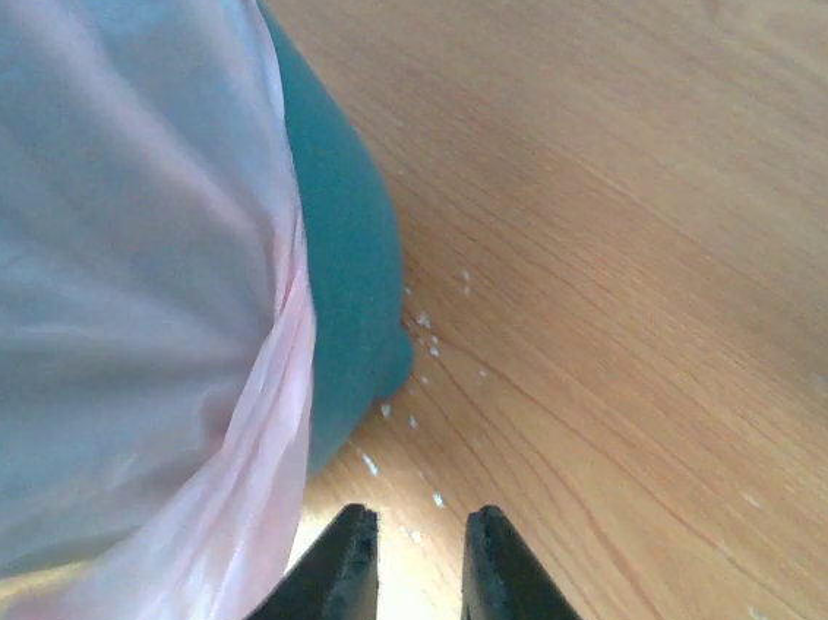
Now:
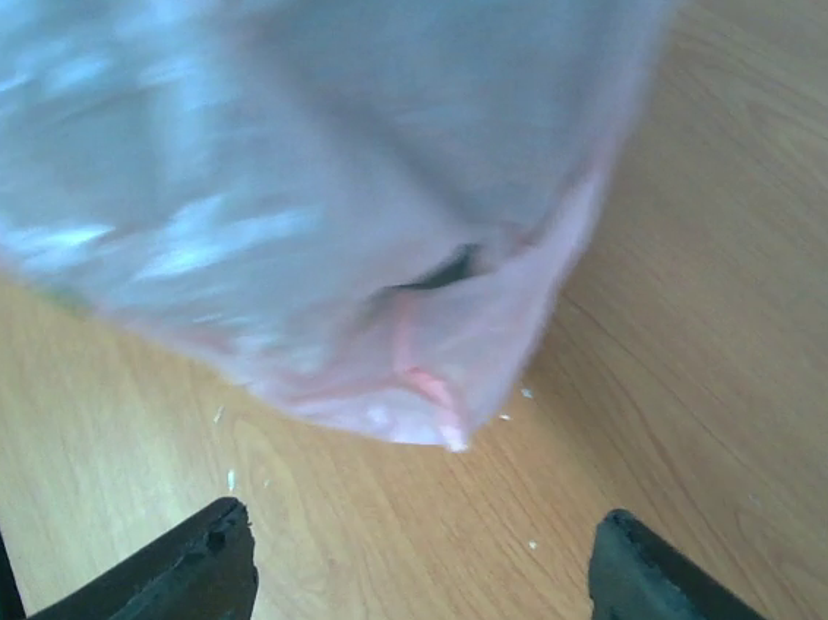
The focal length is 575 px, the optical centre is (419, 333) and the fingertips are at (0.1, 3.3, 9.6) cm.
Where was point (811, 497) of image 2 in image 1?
out of view
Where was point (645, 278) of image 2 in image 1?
[572, 304]
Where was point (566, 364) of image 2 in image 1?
[482, 452]
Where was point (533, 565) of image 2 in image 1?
out of view
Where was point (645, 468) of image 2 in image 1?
[599, 587]
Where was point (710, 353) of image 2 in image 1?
[675, 400]
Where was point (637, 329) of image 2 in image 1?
[568, 383]
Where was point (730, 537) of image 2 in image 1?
out of view
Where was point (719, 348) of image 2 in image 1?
[687, 392]
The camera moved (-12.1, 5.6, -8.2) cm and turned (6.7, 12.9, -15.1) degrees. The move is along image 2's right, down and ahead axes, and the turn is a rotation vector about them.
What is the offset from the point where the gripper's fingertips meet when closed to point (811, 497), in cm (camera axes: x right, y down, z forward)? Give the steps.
In image 1: out of view, so can't triangulate
Depth by eye ≈ 26.8 cm
Right of the camera ≈ 18.6 cm
Down from the camera ≈ 7.8 cm
From the fingertips = (right, down, depth) - fingertips = (18.6, 7.8, 26.8) - (0.1, 3.3, 9.6) = (18.5, 4.5, 17.2) cm
Would closing now pinch that exact spot? no
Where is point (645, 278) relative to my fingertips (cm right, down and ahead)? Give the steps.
In image 1: (572, 304)
Lens distortion: small
Without the rotation = (572, 304) rotated by (-6.7, -12.9, 15.1) degrees = (434, 394)
Shift in x = 434 - 645 = -211 px
Pixels from centre = 434 - 419 = 15 px
Depth = (focal length * move right - pixels from centre * move ahead) / shift = (575 * (-12.1) - 15 * (-8.2)) / (-211) = (-6957.5 - (-123)) / (-211) = -6834.5 / (-211) = 32.4 cm
Right of the camera = (x - centre x) * depth / focal length = (645 - 419) * 32.4 / 575 = 12.7 cm
Down from the camera = (y - centre y) * depth / focal length = (278 - 333) * 32.4 / 575 = -3.1 cm
From the fingertips = (right, down, depth) - fingertips = (12.7, -3.1, 32.4) - (0.1, 3.3, 9.6) = (12.6, -6.4, 22.8) cm
Would closing now pinch that exact spot? no
